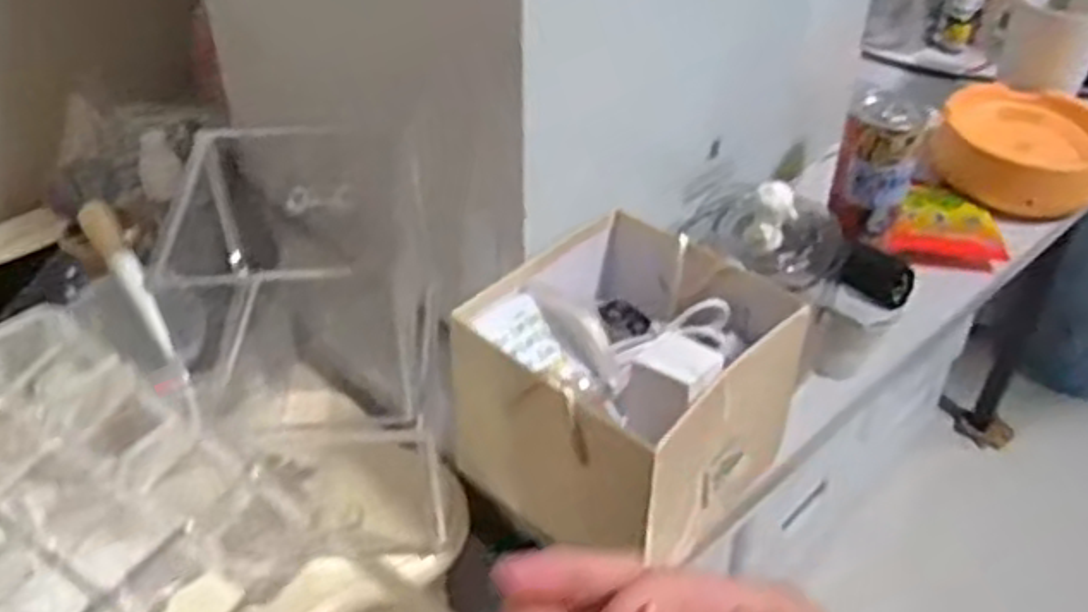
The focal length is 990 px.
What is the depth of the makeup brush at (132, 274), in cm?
58.2
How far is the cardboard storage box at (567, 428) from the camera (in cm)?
54.7
